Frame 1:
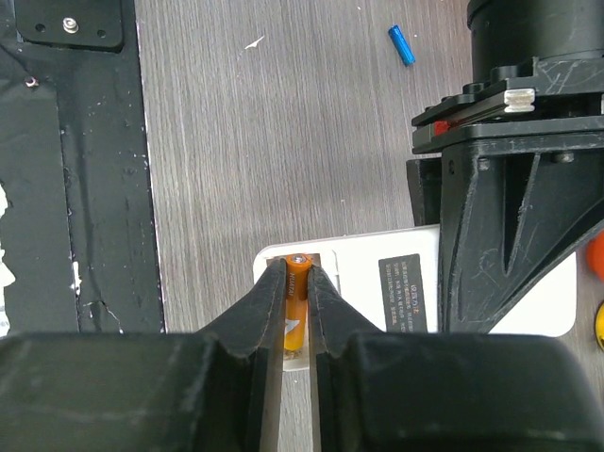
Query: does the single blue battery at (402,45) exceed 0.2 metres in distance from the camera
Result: Yep.
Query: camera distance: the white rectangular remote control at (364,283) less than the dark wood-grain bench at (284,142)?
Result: Yep.
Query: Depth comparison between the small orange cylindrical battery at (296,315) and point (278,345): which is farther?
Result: The small orange cylindrical battery at (296,315).
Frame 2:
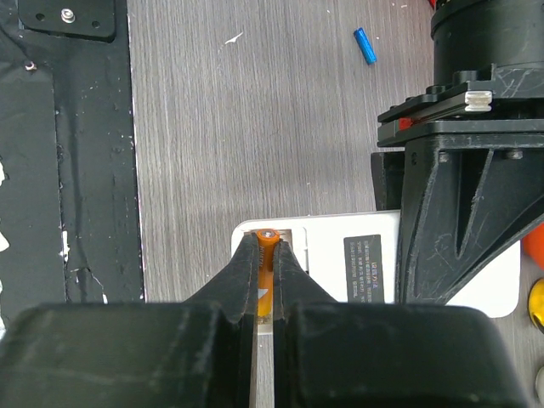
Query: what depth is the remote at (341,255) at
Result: 0.148 metres.
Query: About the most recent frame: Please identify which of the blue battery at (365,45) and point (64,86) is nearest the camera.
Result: Point (64,86).
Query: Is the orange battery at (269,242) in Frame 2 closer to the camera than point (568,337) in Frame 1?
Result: Yep.
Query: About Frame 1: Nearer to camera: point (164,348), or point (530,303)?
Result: Point (164,348).
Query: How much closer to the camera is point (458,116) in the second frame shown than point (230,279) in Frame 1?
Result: 0.201 metres.
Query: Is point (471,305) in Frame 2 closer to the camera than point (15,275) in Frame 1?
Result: Yep.
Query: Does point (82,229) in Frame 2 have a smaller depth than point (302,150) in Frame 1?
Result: Yep.
